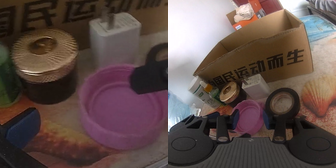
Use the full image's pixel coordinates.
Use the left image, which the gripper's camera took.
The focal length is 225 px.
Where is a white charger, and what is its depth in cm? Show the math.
Location: (114, 41)
Opposite edges: (89, 39), (140, 32)
Size in the image = √((140 - 89)² + (39 - 32)²) = 51 px
True size ≈ 4.7 cm
Depth = focal length · true size / size in the image = 225 · 4.7 / 51 = 20.7 cm
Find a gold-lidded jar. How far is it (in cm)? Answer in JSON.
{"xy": [47, 59], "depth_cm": 16.6}
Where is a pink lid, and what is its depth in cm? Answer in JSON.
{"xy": [125, 103], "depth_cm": 18.2}
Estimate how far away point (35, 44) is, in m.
0.177
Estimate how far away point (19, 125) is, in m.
0.103
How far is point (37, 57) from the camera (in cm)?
16.7
